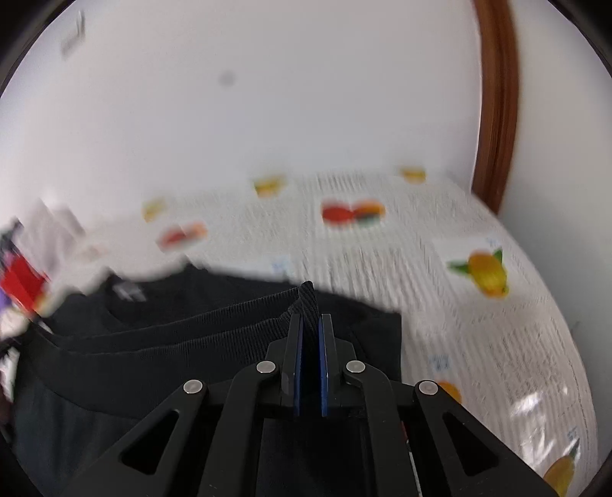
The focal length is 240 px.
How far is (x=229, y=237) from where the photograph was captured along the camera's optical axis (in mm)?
293

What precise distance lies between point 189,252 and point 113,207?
34.1 centimetres

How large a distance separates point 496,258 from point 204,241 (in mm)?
370

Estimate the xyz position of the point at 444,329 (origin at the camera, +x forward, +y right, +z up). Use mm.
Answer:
(166, 110, -57)

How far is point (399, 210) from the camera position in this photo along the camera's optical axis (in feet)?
0.961

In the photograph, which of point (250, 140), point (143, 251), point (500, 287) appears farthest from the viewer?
point (250, 140)

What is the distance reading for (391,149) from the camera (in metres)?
0.361

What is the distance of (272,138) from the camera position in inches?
13.61

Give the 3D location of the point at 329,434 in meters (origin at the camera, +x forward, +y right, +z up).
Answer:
(0.107, 0.010, -0.099)

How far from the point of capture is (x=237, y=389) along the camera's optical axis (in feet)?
0.206

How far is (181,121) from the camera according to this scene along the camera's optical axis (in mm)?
305

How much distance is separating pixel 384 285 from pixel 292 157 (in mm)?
273

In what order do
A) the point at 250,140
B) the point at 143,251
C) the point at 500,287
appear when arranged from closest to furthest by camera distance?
1. the point at 500,287
2. the point at 143,251
3. the point at 250,140

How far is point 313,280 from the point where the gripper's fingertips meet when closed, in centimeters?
9.6

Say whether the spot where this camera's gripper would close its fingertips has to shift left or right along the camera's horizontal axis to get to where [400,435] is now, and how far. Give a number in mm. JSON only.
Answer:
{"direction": "right", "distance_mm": 22}

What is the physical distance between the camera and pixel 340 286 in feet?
0.703

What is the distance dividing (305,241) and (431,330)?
0.163 metres

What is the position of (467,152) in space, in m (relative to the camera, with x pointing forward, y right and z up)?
(0.351, 0.307, 0.212)

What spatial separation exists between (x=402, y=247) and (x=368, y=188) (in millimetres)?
140

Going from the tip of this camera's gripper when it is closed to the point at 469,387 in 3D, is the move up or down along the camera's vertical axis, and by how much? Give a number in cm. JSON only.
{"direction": "down", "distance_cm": 5.8}

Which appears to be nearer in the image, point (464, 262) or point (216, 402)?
point (216, 402)

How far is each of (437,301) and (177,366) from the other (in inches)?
8.67

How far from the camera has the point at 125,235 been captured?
347 mm

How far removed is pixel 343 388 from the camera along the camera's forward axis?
2.71 inches

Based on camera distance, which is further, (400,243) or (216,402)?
(400,243)

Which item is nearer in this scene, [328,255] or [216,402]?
[216,402]

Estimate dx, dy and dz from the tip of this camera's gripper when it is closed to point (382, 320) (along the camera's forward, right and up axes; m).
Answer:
(0.038, 0.052, -0.009)
